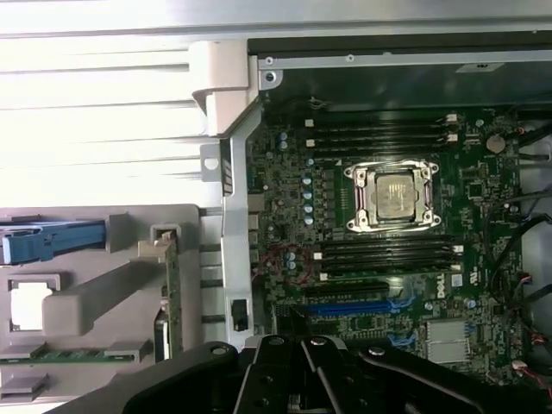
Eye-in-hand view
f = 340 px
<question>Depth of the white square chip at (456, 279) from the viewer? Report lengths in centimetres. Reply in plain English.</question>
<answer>Around 36.5 cm.</answer>
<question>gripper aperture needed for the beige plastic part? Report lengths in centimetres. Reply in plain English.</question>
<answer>About 4.0 cm across.</answer>
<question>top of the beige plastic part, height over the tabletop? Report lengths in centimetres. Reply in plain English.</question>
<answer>It reaches 16.8 cm.</answer>
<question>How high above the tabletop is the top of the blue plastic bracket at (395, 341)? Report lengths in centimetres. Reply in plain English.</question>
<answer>Its top is 2.3 cm up.</answer>
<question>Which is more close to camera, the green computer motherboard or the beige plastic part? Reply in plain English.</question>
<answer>That's the beige plastic part.</answer>
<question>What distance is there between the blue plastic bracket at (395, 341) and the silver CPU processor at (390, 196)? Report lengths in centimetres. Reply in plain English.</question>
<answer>approx 15.5 cm</answer>
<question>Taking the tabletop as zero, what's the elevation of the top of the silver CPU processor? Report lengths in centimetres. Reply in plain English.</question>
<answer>Its top is 2.2 cm up.</answer>
